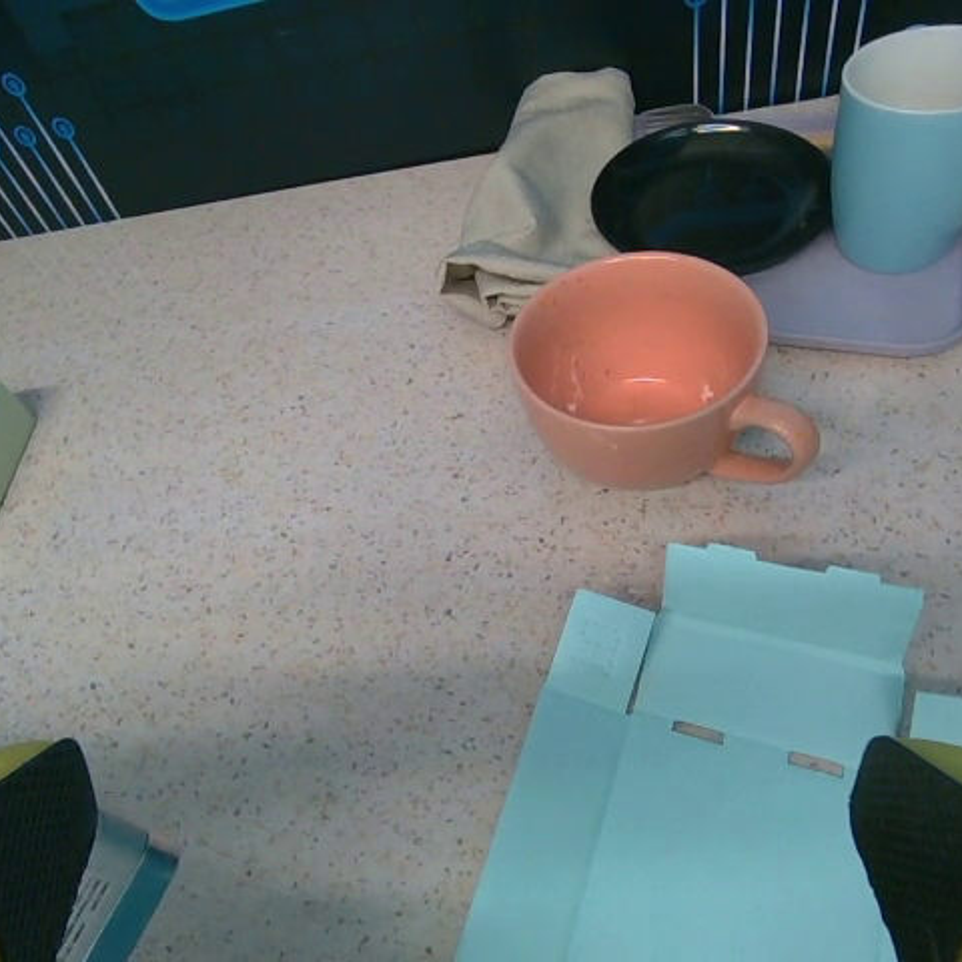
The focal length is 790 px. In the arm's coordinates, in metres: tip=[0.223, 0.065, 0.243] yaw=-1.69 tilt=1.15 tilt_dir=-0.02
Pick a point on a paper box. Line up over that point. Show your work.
Paper box: pixel (718, 802)
Going straight down, the gripper lands: below the picture
Offset right in the picture ≈ 0.048 m
Offset up in the picture ≈ 0.064 m
Picture right, in the arm's axes = (cos(yaw), sin(yaw)) = (cos(-1.69), sin(-1.69)) = (-0.119, -0.993)
Picture up, in the arm's axes = (-sin(yaw), cos(yaw)) = (0.993, -0.119)
Move = offset right × picture right + offset up × picture up = 0.048 × (-0.119, -0.993) + 0.064 × (0.993, -0.119) = (0.058, -0.055) m
Target = tip + move = (0.223, 0.065) + (0.058, -0.055) = (0.281, 0.010) m
Length of the move = √(0.058² + (-0.055)²) = 0.080 m
Lined up before moving (within 0.02 m)? 0.080 ≥ 0.02, so no
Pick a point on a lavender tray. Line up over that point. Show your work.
Lavender tray: pixel (878, 311)
Going straight down, the gripper lands: below the picture
Offset right in the picture ≈ 0.183 m
Offset up in the picture ≈ 0.314 m
Picture right, in the arm's axes = (cos(yaw), sin(yaw)) = (cos(-1.69), sin(-1.69)) = (-0.119, -0.993)
Picture up, in the arm's axes = (-sin(yaw), cos(yaw)) = (0.993, -0.119)
Move = offset right × picture right + offset up × picture up = 0.183 × (-0.119, -0.993) + 0.314 × (0.993, -0.119) = (0.290, -0.219) m
Target = tip + move = (0.223, 0.065) + (0.290, -0.219) = (0.513, -0.154) m
Length of the move = √(0.290² + (-0.219)²) = 0.363 m
Lined up before moving (within 0.02 m)? 0.363 ≥ 0.02, so no
